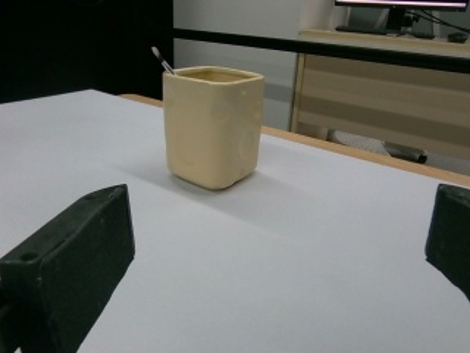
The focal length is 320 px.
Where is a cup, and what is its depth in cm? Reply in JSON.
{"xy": [212, 94], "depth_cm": 27.4}
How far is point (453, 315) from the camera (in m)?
0.203
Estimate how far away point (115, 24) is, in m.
1.539
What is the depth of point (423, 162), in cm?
200.2
